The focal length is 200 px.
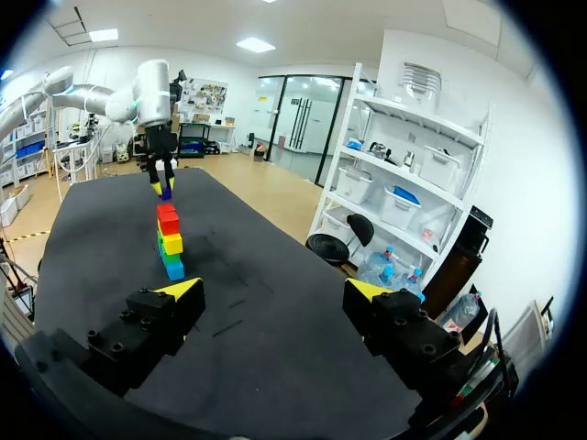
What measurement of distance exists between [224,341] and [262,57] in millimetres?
4937

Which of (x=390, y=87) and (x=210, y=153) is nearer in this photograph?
(x=390, y=87)

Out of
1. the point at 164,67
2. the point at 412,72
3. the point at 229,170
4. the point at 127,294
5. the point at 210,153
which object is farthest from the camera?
the point at 210,153

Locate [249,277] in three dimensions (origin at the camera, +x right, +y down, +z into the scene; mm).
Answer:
(-64, 129, 378)

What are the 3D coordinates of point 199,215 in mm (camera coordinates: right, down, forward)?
(-240, 6, 535)

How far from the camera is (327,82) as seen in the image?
9.503ft

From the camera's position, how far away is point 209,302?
29.5 cm

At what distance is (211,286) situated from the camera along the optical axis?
32.9 centimetres

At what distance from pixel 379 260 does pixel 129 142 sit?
15.066 feet

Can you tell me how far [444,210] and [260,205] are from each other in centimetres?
203.8

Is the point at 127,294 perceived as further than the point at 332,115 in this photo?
No

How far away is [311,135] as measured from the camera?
136.04 inches

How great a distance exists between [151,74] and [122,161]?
402.6 centimetres

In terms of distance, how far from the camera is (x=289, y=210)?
8.092 ft

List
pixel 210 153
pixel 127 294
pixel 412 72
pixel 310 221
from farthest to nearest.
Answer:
pixel 210 153 > pixel 310 221 > pixel 412 72 > pixel 127 294

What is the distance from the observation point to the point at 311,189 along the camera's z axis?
3.40m

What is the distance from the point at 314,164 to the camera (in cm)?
355.3

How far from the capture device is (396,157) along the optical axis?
149.4 centimetres

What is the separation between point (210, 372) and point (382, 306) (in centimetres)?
25.6

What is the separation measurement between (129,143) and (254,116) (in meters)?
3.14

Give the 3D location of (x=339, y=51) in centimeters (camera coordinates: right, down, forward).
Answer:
(98.9, -274.8, 230.8)

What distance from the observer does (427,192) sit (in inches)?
52.06

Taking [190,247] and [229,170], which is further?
[229,170]
